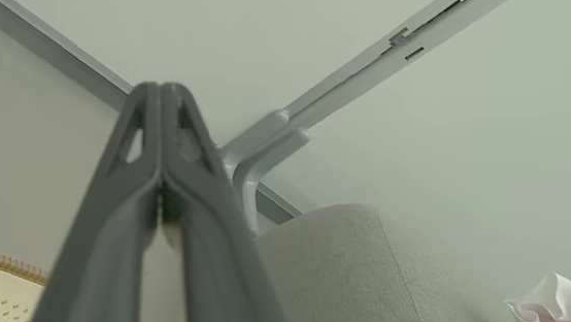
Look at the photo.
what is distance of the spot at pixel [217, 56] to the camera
The camera is 874 mm from the spot at pixel [217, 56].

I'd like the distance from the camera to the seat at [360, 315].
The seat at [360, 315] sits about 689 mm away.

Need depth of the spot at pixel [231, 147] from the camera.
Close to 1018 mm.

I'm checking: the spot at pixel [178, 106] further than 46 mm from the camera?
yes

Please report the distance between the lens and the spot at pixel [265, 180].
Looks like 1115 mm.

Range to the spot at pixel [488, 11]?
I'd say 914 mm.

